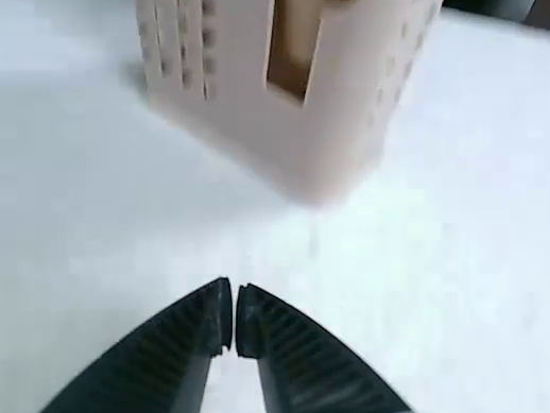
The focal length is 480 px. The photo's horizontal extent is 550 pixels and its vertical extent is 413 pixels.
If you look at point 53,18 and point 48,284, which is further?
point 53,18

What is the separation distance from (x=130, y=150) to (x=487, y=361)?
0.219 m

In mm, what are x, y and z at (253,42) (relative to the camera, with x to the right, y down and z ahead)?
(-10, -72, 213)

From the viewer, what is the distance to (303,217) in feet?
0.862

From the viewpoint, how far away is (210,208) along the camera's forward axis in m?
0.260

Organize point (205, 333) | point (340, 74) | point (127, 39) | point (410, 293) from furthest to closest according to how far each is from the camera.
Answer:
point (127, 39)
point (410, 293)
point (340, 74)
point (205, 333)

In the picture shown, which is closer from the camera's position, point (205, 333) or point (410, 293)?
point (205, 333)

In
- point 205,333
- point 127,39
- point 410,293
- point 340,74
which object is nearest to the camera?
point 205,333

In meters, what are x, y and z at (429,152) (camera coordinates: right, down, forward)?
(0.099, -0.035, 0.311)

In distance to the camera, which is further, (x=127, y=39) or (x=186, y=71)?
(x=127, y=39)

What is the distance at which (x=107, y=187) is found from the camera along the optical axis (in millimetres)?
261

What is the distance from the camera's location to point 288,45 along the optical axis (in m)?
0.205

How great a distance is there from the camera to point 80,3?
397mm

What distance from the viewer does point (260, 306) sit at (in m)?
0.124

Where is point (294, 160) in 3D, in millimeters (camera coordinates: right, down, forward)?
(10, -23, 247)

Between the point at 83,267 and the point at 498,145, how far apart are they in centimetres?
26.6

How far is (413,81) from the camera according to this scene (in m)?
0.365

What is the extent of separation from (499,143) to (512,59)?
114mm

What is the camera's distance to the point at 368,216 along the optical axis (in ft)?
0.879

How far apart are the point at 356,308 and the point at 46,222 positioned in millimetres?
160

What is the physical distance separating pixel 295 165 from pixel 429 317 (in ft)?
0.327

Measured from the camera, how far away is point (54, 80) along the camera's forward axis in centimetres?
32.1

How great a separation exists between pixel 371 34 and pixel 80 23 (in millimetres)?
283
